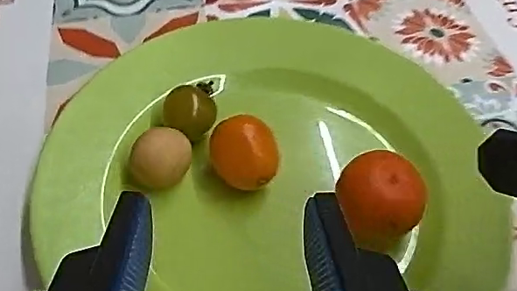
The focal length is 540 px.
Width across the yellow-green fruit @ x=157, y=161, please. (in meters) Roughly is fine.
0.03
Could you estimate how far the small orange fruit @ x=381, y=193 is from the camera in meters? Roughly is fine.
0.21
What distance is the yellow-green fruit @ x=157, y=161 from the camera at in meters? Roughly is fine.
0.23
